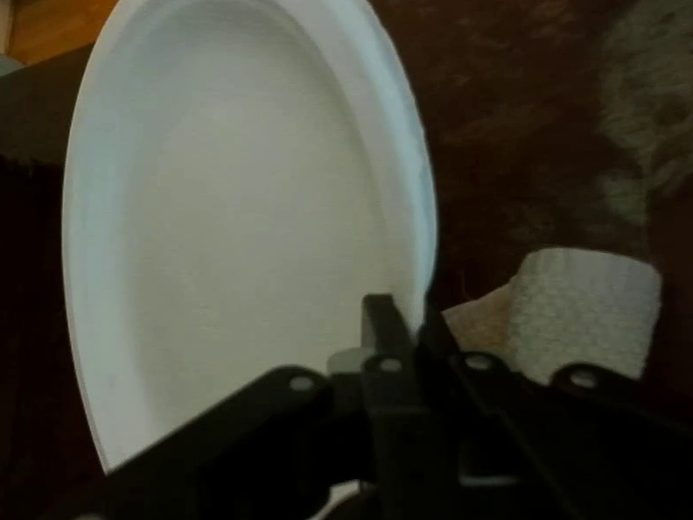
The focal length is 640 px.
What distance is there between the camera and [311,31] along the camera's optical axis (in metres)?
0.181

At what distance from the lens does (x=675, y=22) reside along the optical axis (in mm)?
248

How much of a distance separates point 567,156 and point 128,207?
0.628 feet

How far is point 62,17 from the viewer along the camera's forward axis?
6.059 ft

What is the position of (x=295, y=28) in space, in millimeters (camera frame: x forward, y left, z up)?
(192, 15, 69)

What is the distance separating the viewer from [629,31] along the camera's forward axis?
0.256 m

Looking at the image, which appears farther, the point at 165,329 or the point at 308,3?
the point at 165,329

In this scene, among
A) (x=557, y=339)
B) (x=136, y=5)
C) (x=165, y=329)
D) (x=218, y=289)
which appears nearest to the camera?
(x=557, y=339)

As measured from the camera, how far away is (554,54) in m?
0.272

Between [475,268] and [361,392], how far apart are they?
0.537ft

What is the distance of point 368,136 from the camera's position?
0.570 ft

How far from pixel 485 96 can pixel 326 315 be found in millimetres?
131

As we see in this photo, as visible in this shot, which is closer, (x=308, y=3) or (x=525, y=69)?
(x=308, y=3)

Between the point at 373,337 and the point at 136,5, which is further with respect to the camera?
the point at 136,5

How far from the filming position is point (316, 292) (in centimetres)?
21.9

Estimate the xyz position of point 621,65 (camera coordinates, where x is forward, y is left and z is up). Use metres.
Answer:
(0.256, -0.104, 0.075)

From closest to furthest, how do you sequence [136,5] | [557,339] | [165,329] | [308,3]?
[308,3]
[557,339]
[136,5]
[165,329]

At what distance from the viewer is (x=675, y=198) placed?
0.241m

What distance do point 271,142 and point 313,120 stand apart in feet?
0.073

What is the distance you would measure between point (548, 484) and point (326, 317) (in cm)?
13.1

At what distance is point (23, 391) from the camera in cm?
44.6

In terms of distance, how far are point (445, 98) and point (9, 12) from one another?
2306mm

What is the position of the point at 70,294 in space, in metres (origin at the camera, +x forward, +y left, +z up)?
(0.309, 0.138, -0.018)
